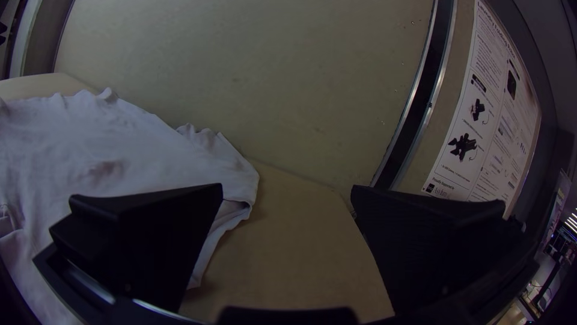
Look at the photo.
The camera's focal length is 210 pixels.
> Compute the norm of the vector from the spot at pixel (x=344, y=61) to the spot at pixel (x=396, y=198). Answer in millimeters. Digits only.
524
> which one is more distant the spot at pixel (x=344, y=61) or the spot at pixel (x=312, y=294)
spot at pixel (x=344, y=61)
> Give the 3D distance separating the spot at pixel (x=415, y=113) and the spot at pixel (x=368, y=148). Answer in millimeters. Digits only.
198
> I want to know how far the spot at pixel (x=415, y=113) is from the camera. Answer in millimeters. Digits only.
561
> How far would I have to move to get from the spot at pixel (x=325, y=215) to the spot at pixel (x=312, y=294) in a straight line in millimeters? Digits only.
222
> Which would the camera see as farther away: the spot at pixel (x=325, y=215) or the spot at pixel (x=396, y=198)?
spot at pixel (x=325, y=215)
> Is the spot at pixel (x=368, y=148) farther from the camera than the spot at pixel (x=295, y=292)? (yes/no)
Yes.
